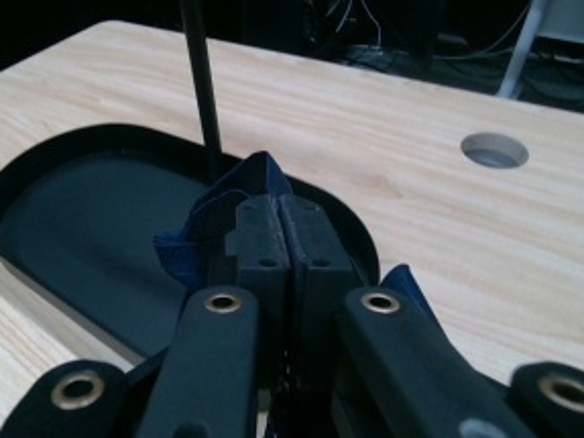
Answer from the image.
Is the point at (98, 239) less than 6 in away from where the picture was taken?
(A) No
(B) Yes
(A) No
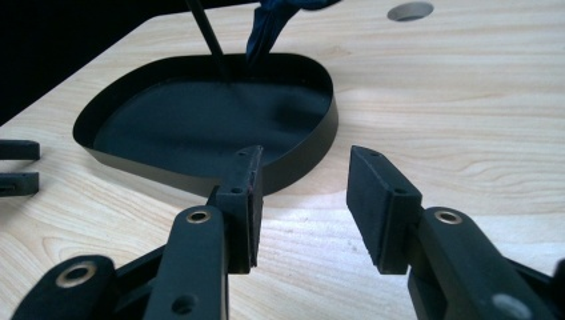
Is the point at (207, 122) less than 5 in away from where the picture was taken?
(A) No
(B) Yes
(A) No
